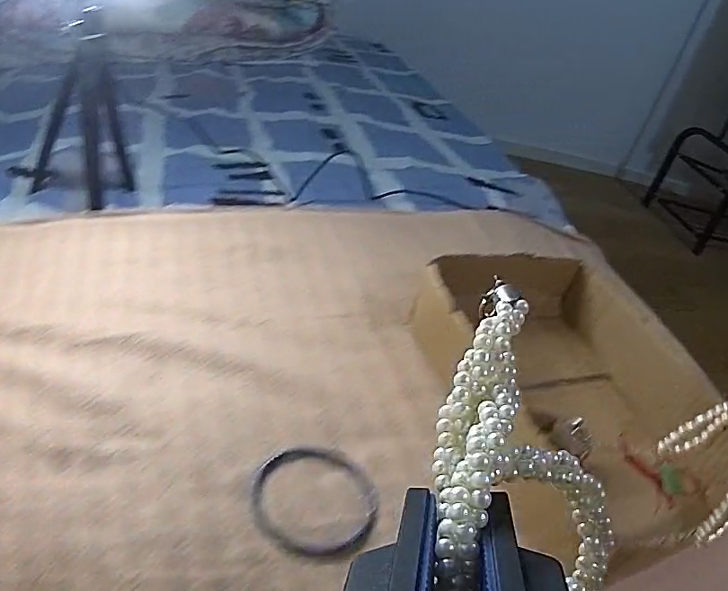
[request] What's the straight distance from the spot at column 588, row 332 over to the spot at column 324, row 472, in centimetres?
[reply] Roughly 28.0cm
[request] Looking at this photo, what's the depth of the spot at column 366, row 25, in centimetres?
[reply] Roughly 149.5cm
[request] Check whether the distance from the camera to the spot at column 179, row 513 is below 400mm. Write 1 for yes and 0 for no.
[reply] 1
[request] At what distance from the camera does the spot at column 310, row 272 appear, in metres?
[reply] Roughly 0.469m
